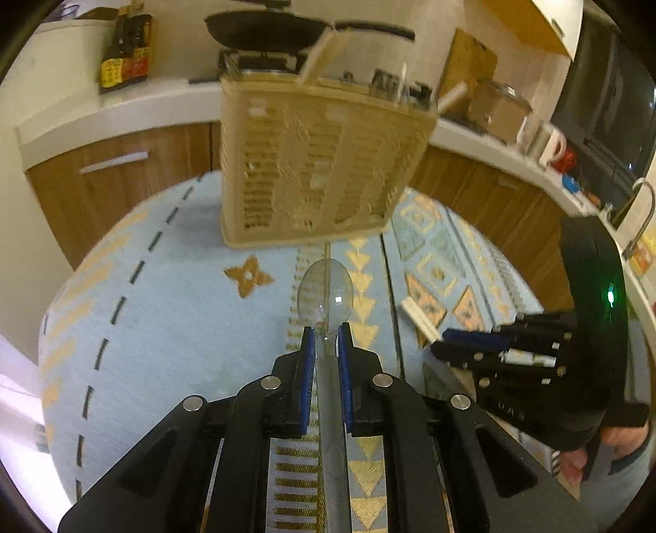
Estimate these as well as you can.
sensor-to-spot at x=325, y=445 distance: 10.2 centimeters.
greater camera distance (the spot at x=406, y=73, the spot at x=265, y=182): The spot at x=406, y=73.
the spot at x=202, y=422 depth: 6.0 centimeters.
depth to the spot at x=419, y=83: 55.0 centimeters.
depth to the spot at x=153, y=104: 23.2 centimeters.
the spot at x=325, y=445 → the spot at x=428, y=247 length: 25.7 centimeters.
the spot at x=428, y=247 camera range: 29.5 centimeters.
the spot at x=406, y=73 to the spot at x=153, y=104 dist: 99.9 centimeters.
